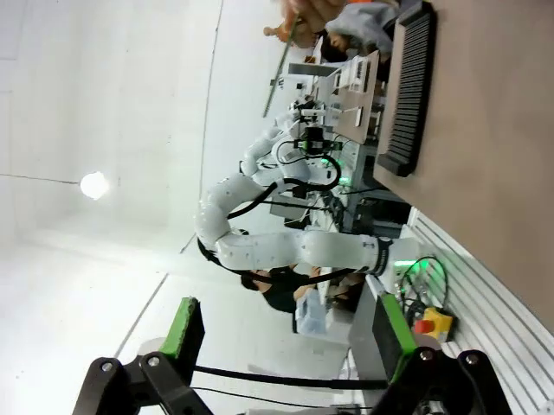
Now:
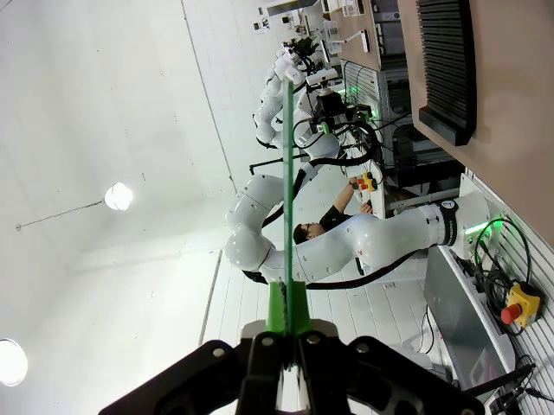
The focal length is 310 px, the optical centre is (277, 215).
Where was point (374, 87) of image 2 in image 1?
[353, 158]
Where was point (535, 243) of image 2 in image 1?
[455, 275]
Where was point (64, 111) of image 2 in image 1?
[74, 91]
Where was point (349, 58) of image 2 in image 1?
[341, 131]
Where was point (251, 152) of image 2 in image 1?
hidden
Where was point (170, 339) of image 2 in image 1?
[93, 335]
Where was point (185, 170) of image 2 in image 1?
[160, 192]
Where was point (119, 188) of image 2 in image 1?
[97, 176]
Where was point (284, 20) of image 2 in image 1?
[298, 86]
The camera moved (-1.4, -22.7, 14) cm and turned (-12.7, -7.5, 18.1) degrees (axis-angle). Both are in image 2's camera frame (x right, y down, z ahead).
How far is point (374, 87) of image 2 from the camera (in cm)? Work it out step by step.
In image 1: (353, 158)
Lens distortion: too large to triangulate
Estimated depth ≈ 162.6 cm
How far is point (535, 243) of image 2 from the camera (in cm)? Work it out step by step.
In image 1: (455, 275)
Lens distortion: too large to triangulate
Estimated depth ≈ 52.1 cm
